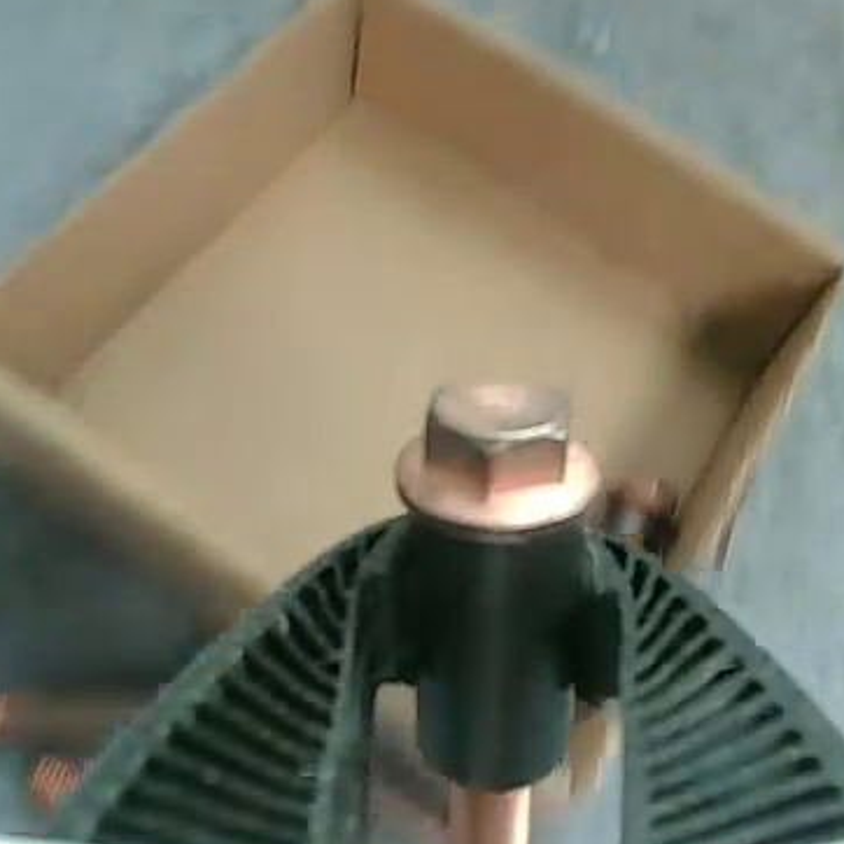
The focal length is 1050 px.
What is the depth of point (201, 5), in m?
0.329
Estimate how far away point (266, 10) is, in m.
0.335
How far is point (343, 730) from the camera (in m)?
0.090
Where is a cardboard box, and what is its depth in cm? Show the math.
Pixel: (136, 231)
Opposite edges: (220, 613), (564, 70)
Span in pixels = sqrt((564 - 220)^2 + (613 - 70)^2) = 643 px
Actual span: about 15.8 cm
Depth = focal length * actual span / span in pixels = 1050 * 15.8 / 643 = 25.8 cm
